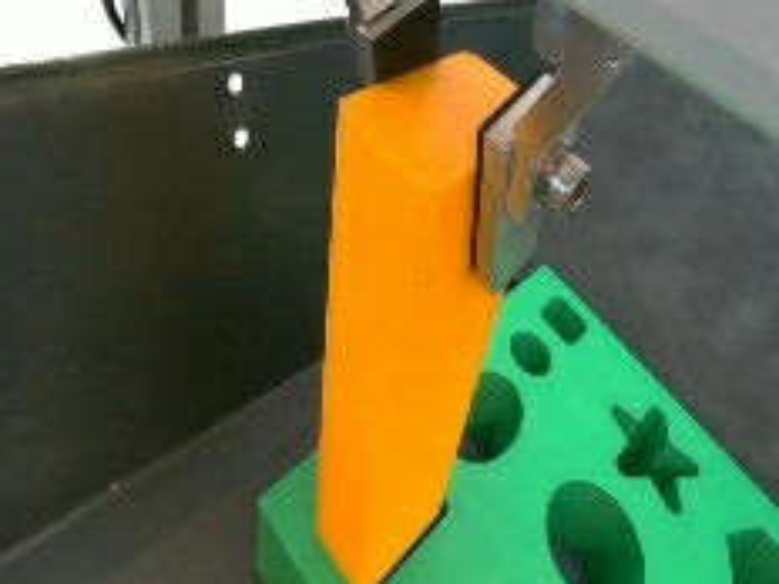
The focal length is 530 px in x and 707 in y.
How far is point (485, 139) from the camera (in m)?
0.11
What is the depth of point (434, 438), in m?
0.18
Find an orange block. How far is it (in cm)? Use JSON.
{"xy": [411, 320], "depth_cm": 12.8}
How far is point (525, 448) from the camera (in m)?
0.28
